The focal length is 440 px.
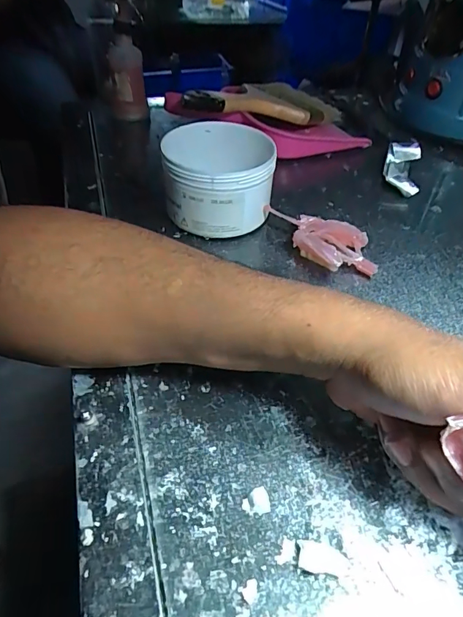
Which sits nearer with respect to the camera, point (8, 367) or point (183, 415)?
point (183, 415)

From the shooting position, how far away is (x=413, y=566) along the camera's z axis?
7.72 inches

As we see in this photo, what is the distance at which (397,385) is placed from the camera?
0.173 metres

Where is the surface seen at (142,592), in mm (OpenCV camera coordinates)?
(-38, 121, 189)

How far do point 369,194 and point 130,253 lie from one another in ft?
0.921

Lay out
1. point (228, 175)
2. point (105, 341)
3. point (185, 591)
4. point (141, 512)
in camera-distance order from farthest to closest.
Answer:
point (228, 175) > point (105, 341) > point (141, 512) > point (185, 591)

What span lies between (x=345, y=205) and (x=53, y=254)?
27.4 centimetres

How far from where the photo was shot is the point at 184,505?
212mm

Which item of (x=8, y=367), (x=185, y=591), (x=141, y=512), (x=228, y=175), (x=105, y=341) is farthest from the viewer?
(x=8, y=367)

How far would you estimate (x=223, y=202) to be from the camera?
0.336m

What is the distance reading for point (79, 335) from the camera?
0.235m

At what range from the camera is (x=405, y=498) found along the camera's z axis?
0.217 m

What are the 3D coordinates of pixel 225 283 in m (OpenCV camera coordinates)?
(-0.003, -0.012, 0.216)

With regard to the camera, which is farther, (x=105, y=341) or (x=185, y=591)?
(x=105, y=341)

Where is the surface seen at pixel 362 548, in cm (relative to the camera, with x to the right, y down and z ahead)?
(6.1, 11.0, 20.1)

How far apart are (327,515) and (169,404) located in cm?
10.2

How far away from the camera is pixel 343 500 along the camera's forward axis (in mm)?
216

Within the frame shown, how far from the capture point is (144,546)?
0.661ft

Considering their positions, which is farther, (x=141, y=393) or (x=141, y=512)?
(x=141, y=393)

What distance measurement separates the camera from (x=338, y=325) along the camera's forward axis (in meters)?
0.197

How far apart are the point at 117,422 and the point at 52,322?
65 millimetres

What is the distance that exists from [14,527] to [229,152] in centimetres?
40.3

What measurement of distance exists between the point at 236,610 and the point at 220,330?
12.0cm
